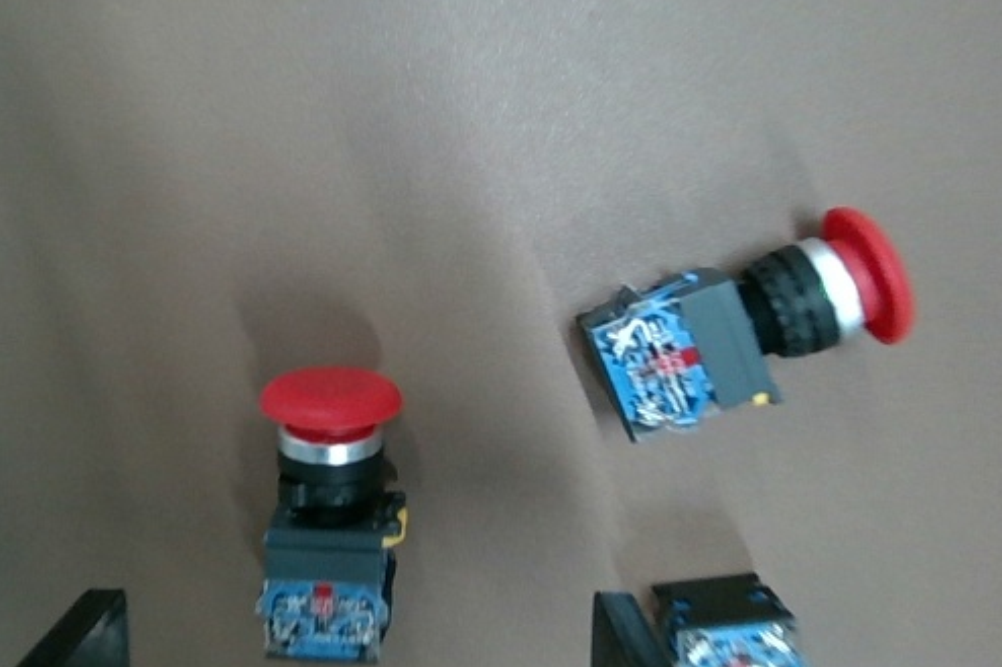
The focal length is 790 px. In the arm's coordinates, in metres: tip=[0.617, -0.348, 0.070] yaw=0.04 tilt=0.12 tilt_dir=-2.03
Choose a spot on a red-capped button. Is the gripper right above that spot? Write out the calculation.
Red-capped button: at (329, 515)
Going straight down, the gripper lands at: (387, 488)
Error right in the picture ≈ -0.015 m
Error up in the picture ≈ -0.003 m
Picture right, in the arm's axes = (cos(yaw), sin(yaw)) = (cos(0.04), sin(0.04)) = (0.999, 0.040)
Picture up, in the arm's axes = (-sin(yaw), cos(yaw)) = (-0.040, 0.999)
Move = error right × picture right + error up × picture up = -0.015 × (0.999, 0.040) + (-0.003) × (-0.040, 0.999) = (-0.015, -0.004) m
Goal = tip + move = (0.617, -0.348) + (-0.015, -0.004) = (0.602, -0.352) m
Distance to move = √((-0.015)² + (-0.004)²) = 0.016 m
Lined up (within 0.02 m)? 0.016 < 0.02, so yes
